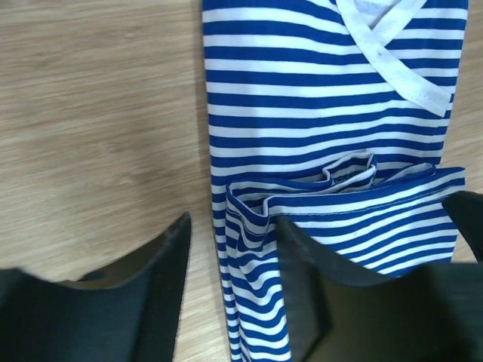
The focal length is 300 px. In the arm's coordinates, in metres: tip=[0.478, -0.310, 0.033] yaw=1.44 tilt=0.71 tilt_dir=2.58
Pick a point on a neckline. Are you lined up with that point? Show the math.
Neckline: at (415, 88)
Going straight down, the gripper lands at: (235, 218)
Gap right in the picture ≈ 0.099 m
Gap up in the picture ≈ 0.066 m
Picture right, in the arm's axes = (cos(yaw), sin(yaw)) = (cos(1.44), sin(1.44)) = (0.130, 0.991)
Picture up, in the arm's axes = (-sin(yaw), cos(yaw)) = (-0.991, 0.130)
Move = gap right × picture right + gap up × picture up = 0.099 × (0.130, 0.991) + 0.066 × (-0.991, 0.130) = (-0.053, 0.107) m
Target = tip + move = (0.478, -0.310) + (-0.053, 0.107) = (0.425, -0.203) m
Length of the move = √((-0.053)² + 0.107²) = 0.119 m
Lined up (within 0.02 m)? 0.119 ≥ 0.02, so no
